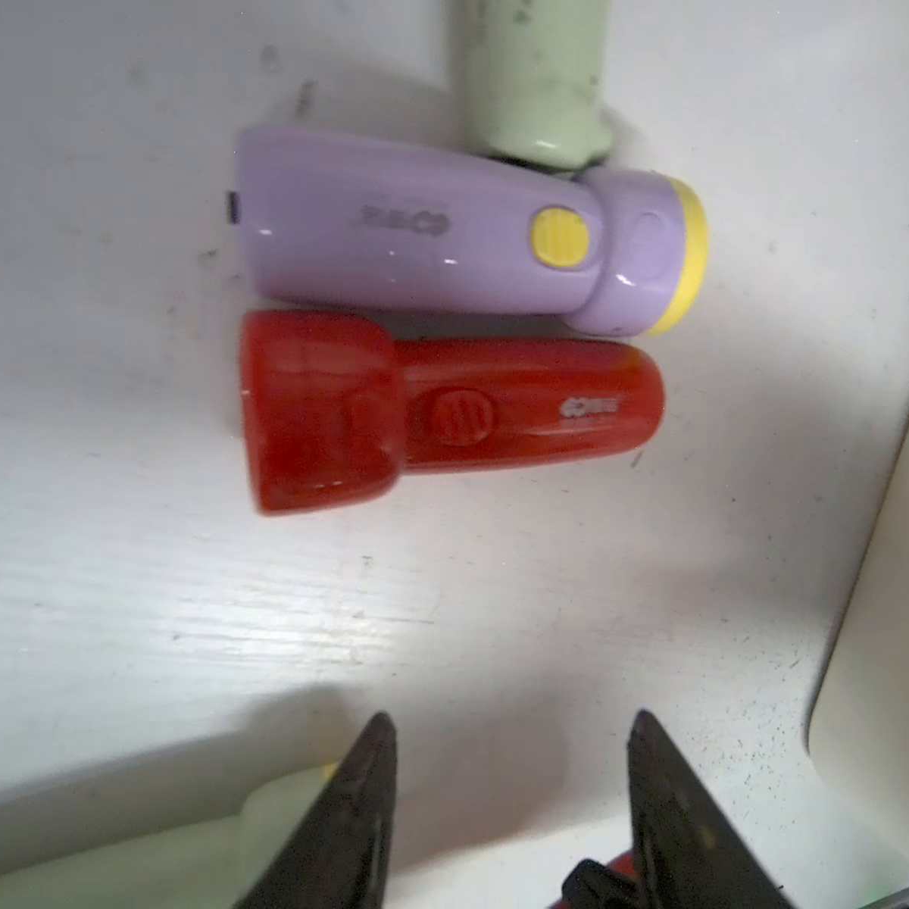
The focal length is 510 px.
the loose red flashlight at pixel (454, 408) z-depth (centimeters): 12.4
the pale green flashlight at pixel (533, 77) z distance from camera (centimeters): 12.4
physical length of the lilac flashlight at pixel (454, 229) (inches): 4.4
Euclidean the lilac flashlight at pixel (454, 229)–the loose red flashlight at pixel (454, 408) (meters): 0.038
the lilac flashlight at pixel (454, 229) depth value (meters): 0.117
